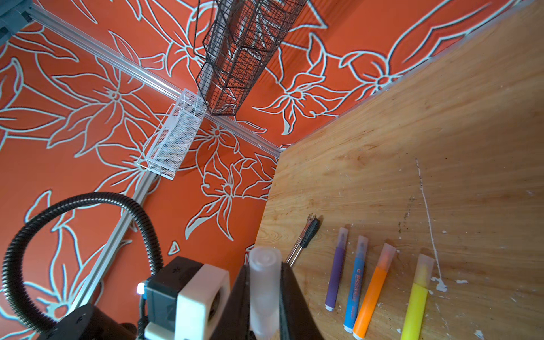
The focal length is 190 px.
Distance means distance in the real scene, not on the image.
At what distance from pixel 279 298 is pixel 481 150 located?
0.33 metres

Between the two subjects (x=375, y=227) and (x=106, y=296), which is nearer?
(x=375, y=227)

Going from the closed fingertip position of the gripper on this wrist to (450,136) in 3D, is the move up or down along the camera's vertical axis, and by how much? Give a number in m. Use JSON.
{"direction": "up", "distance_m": 0.090}

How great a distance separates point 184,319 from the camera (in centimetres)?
11.5

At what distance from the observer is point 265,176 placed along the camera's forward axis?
33.63 inches

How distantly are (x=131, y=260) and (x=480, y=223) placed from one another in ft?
2.55

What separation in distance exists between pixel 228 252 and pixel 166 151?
404mm

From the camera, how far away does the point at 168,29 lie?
523 mm

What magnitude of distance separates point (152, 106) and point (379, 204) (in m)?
0.78

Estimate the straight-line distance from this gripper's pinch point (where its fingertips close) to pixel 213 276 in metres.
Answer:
0.06

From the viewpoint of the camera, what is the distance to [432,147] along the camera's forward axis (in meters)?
0.30

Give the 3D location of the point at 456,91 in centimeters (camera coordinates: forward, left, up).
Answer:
(30.0, -30.2, 10.7)

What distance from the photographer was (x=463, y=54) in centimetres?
31.5

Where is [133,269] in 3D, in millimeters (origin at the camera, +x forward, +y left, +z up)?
(577, 399, -299)

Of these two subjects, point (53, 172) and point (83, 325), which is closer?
point (83, 325)

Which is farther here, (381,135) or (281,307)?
(381,135)

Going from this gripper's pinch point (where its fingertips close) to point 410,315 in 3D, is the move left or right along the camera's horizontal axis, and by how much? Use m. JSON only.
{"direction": "right", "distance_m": 0.177}

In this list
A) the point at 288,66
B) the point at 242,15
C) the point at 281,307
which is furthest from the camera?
the point at 288,66

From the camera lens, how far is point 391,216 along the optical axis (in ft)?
1.02

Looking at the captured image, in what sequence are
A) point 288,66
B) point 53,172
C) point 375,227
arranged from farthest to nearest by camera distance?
point 53,172 → point 288,66 → point 375,227

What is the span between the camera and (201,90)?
0.65 m

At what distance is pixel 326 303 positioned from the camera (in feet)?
1.09

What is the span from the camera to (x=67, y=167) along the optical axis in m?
0.56

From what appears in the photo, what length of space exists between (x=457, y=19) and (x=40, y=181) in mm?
1022

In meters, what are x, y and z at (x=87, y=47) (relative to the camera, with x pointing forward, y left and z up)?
(0.651, 0.610, 0.375)

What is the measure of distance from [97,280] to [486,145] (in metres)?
0.85

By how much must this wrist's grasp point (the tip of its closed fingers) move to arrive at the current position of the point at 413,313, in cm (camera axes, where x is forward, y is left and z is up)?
(13.5, -17.9, -11.7)
